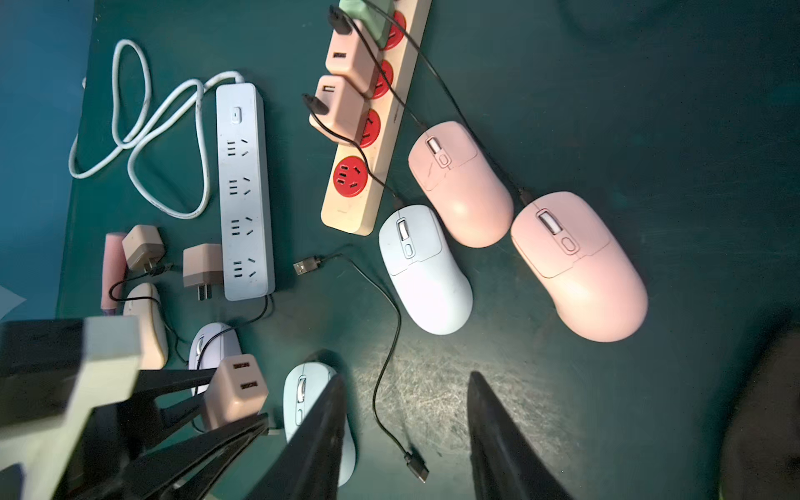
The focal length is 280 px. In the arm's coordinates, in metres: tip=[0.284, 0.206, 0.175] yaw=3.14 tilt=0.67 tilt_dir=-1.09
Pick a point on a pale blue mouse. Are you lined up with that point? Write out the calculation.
Pale blue mouse: at (427, 273)
Where the gripper would land if lowered straight down: (470, 320)
Gap right in the image ≈ -0.030 m
Gap up in the image ≈ 0.039 m
Image right, in the arm's axes = (cos(yaw), sin(yaw)) = (cos(3.14), sin(3.14)) = (-1.000, 0.002)
Image up, in the arm's axes = (-sin(yaw), cos(yaw)) = (-0.002, -1.000)
Move = gap right · image right + gap up · image up = -0.030 · (-1.000, 0.002) + 0.039 · (-0.002, -1.000) = (0.030, -0.039) m
Goal = tip + move = (0.284, 0.206) + (0.030, -0.039) = (0.314, 0.167) m
Distance to move = √(0.030² + (-0.039)²) = 0.049 m
Lined up (within 0.02 m)? 0.049 ≥ 0.02, so no
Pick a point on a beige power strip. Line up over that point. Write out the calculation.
Beige power strip: at (377, 130)
Where the gripper would land if lowered straight down: (470, 320)
Gap right in the image ≈ -0.079 m
Gap up in the image ≈ 0.164 m
Image right, in the arm's axes = (cos(yaw), sin(yaw)) = (cos(3.14), sin(3.14)) = (-1.000, 0.002)
Image up, in the arm's axes = (-sin(yaw), cos(yaw)) = (-0.002, -1.000)
Move = gap right · image right + gap up · image up = -0.079 · (-1.000, 0.002) + 0.164 · (-0.002, -1.000) = (0.079, -0.164) m
Goal = tip + move = (0.284, 0.206) + (0.079, -0.164) = (0.363, 0.042) m
Distance to move = √(0.079² + (-0.164)²) = 0.182 m
Lined up to begin with (within 0.02 m)? 0.182 ≥ 0.02, so no
